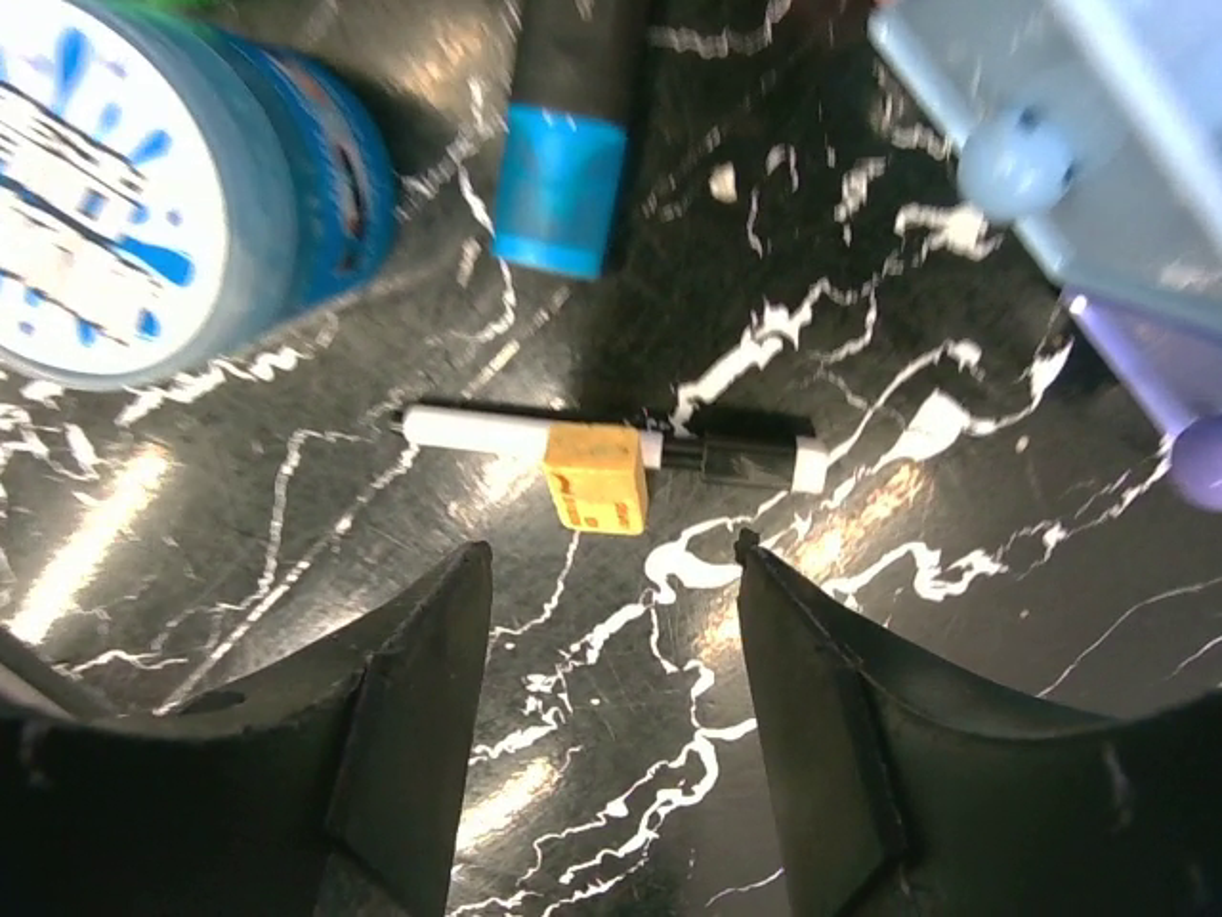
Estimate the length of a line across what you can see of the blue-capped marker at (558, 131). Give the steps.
Real span ≈ 2.6 cm
Opposite edges: (508, 124), (628, 141)
Span in the image = √((628 - 508)² + (141 - 124)²) = 121 px
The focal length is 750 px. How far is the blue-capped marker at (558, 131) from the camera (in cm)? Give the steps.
Depth = focal length × real span / span in the image = 750 × 2.6 / 121 = 16.1 cm
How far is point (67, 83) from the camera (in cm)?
11.2
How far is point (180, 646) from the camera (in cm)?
24.0
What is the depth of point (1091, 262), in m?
0.151
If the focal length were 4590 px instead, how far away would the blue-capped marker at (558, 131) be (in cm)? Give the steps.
Depth = focal length × real span / span in the image = 4590 × 2.6 / 121 = 98.6 cm
